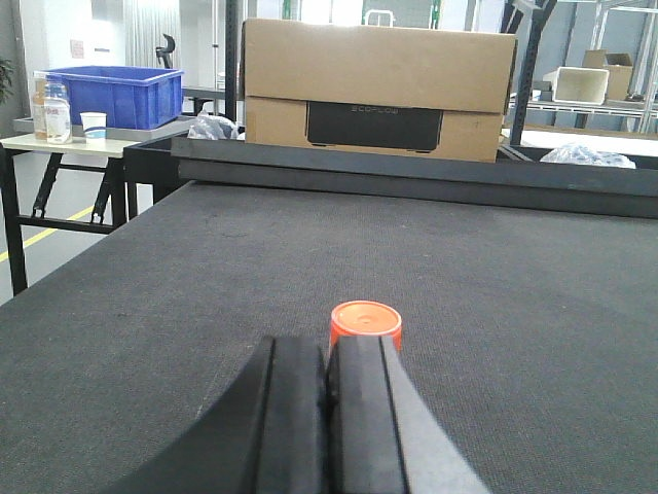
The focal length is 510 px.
camera to the blue bin at (114, 93) distance pls 148.0 cm.
Tell me which of the large cardboard box at (375, 86) and the spot at pixel (188, 295) sits nearer to the lens. The spot at pixel (188, 295).
The orange-capped cylinder at (365, 324) or the spot at pixel (285, 343), farther from camera? The orange-capped cylinder at (365, 324).
What distance is the spot at pixel (572, 214) from the camera at? 90.5 cm.
Give me the range from the camera to the spot at pixel (433, 210). 86.4 cm.
Determine whether the spot at pixel (360, 477) or the spot at pixel (296, 108) is closer to the camera. The spot at pixel (360, 477).
What's the distance between the blue bin at (114, 93) and the orange-capped cylinder at (365, 324)? 138.8 cm.
